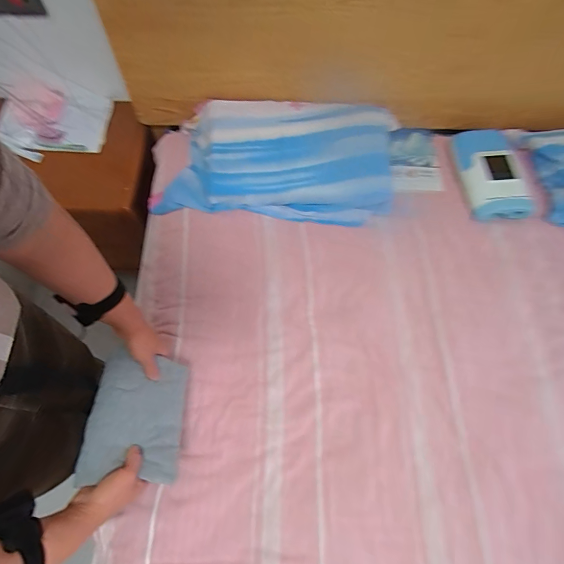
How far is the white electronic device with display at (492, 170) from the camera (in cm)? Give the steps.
Endpoints: (475, 131), (507, 219)
Actual size ≈ 27.3 cm
Apparent size = √((507 − 475)² + (219 − 131)²) = 94 px
Focal length ≈ 330 px
Depth = focal length × actual size / apparent size = 330 × 27.3 / 94 = 95.8 cm
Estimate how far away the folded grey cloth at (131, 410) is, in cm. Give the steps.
Endpoints: (159, 356), (158, 483)
Actual size ≈ 21.3 cm
Apparent size = √((159 − 158)² + (483 − 356)²) = 127 px
Depth = focal length × actual size / apparent size = 330 × 21.3 / 127 = 55.3 cm
